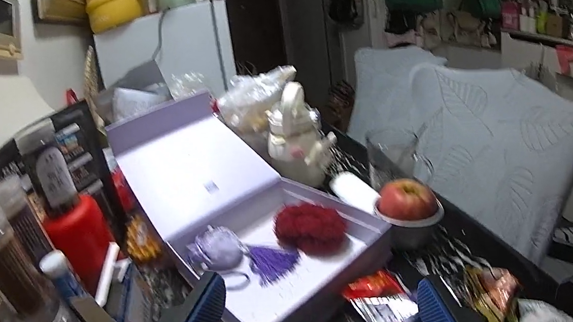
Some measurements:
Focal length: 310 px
Operator: Based on the photo, is the dark red fluffy scrunchie narrow enough to grip with fingers that open to 0.04 meters?
Robot: No
Operator: Toward which side of the frame must the cream kettle-shaped bottle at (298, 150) be moved to get to the lilac gift box at (191, 173)? Say left or right.
Robot: Left
Operator: If you use the dark red fluffy scrunchie as a reference, is the lilac gift box at (191, 173) on the left or the right in the photo?
Robot: Left
Operator: In terms of the image's left and right, which way does the white fridge at (191, 38) go to reach the cream kettle-shaped bottle?
Robot: Right
